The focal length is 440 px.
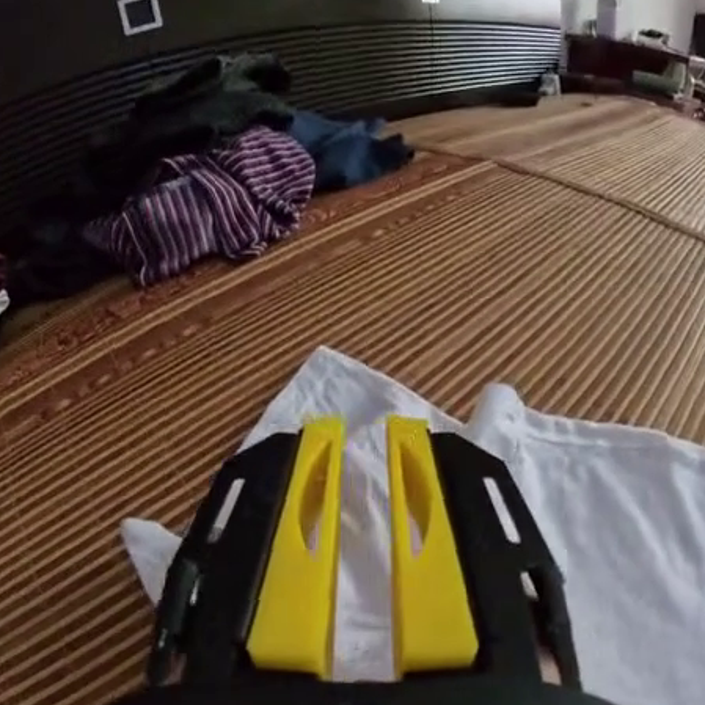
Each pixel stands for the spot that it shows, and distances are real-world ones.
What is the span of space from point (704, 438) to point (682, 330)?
0.140m

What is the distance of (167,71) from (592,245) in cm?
91.2

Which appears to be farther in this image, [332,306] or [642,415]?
[332,306]

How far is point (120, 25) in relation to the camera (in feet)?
2.321

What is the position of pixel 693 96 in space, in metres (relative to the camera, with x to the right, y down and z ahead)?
(1.627, -1.246, 1.531)

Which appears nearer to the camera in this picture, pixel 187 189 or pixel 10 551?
pixel 10 551

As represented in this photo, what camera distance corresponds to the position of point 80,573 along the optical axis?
0.256 m

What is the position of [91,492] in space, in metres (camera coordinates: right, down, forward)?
(-0.209, 0.110, 0.308)

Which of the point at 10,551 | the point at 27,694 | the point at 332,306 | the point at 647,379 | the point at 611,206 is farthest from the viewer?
the point at 611,206

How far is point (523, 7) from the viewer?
1.346 m

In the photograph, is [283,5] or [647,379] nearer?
[647,379]

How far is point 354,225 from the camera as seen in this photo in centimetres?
58.4

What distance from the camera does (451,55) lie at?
1.245 m

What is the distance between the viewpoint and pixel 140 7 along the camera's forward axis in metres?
0.711

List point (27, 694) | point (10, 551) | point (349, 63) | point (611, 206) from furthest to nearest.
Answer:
point (349, 63) > point (611, 206) > point (10, 551) > point (27, 694)

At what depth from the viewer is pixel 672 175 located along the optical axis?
71.6 cm

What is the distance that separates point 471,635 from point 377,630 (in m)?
0.198

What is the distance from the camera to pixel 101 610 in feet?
0.781

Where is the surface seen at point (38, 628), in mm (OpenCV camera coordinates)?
(-220, 189, 224)

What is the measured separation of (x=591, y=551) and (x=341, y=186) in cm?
61.5

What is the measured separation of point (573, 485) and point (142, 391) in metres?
0.372

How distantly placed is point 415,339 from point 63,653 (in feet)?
1.240

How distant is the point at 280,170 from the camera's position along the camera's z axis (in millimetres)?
616
